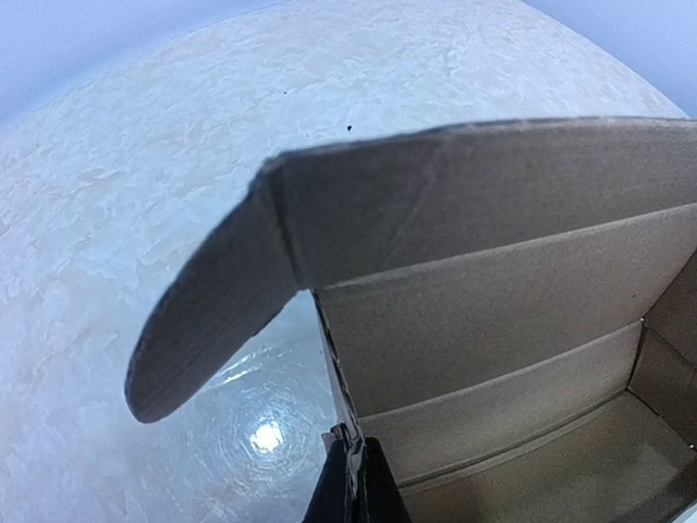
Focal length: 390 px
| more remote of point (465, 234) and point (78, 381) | point (78, 381) |
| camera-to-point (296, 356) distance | 198mm |
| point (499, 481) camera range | 156mm |
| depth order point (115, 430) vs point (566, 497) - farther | point (115, 430) |
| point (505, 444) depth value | 166mm |
